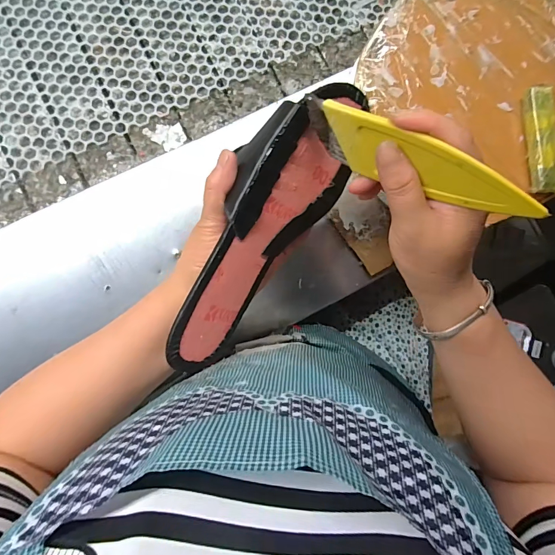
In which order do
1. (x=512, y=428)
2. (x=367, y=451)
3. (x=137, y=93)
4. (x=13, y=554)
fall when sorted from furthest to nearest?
(x=137, y=93) > (x=512, y=428) > (x=367, y=451) > (x=13, y=554)

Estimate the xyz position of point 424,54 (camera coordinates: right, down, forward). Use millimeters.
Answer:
(147, -224, 318)

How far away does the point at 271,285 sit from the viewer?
1.333ft

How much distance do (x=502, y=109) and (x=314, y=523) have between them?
38.0 cm

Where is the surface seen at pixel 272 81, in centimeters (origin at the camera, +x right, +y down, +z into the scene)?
(-0.6, -25.0, 41.2)

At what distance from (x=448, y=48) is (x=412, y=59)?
37 mm

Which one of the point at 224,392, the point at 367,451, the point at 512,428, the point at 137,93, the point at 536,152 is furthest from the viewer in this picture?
the point at 137,93

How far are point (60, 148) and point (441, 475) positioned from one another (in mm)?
475

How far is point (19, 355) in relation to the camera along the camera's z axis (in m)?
0.40

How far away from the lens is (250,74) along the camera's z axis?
1.338 ft

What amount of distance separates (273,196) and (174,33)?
1.021 ft

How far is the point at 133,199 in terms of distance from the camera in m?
0.40

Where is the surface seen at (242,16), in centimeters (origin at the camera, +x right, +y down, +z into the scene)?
(-4.2, -32.9, 39.9)

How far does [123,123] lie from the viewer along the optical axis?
0.41 meters

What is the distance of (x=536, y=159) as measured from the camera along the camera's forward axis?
0.32 meters

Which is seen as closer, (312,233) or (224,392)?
(224,392)

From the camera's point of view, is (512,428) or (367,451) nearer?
(367,451)

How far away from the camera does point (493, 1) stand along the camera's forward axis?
0.31 metres

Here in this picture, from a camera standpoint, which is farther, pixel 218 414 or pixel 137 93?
pixel 137 93

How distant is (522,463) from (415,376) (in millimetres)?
190

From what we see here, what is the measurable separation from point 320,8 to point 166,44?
0.651 ft

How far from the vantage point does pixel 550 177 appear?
1.036 feet

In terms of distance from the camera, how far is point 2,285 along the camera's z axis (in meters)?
0.39
